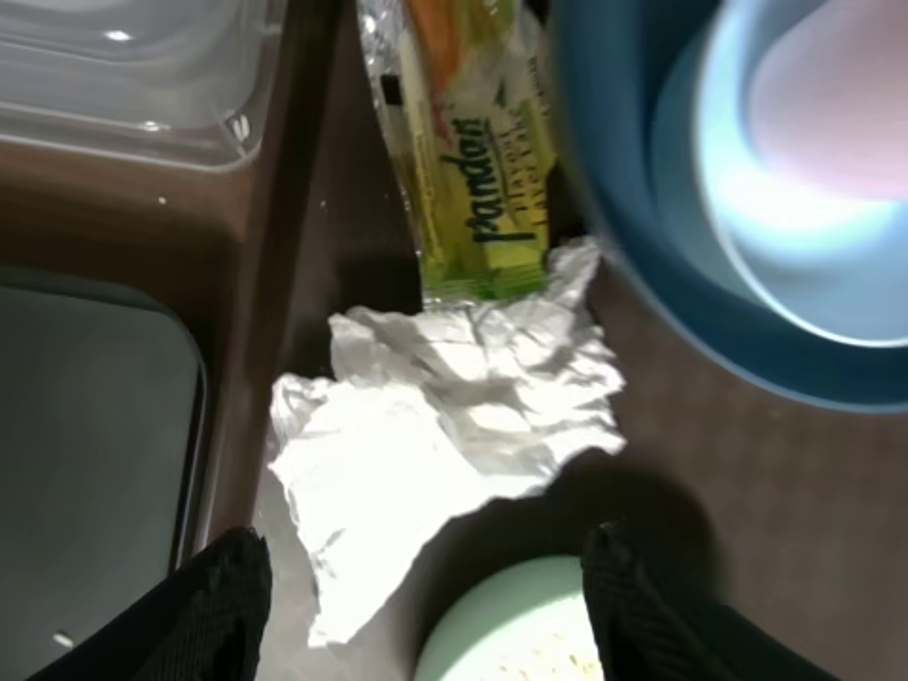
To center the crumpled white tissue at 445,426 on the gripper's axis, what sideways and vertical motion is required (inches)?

right: 0.3 inches and down: 1.0 inches

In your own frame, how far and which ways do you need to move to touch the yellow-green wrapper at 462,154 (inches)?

right: 0.5 inches, up: 1.7 inches and forward: 4.6 inches

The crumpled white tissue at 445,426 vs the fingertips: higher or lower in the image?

higher

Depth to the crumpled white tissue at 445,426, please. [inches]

roughly 6.8 inches

